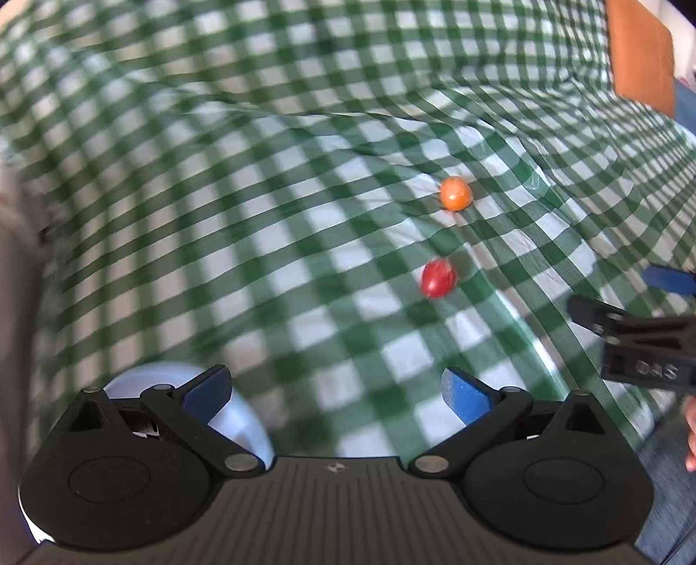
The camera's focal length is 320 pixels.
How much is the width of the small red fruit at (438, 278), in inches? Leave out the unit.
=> 1.4
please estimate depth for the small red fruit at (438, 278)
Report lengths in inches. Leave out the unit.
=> 10.5
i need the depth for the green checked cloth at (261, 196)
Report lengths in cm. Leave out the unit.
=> 36.7
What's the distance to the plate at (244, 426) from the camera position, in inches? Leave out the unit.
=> 8.1
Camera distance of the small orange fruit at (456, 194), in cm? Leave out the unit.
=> 32.1
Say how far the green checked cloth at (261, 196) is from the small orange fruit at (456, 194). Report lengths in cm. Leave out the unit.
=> 22.3
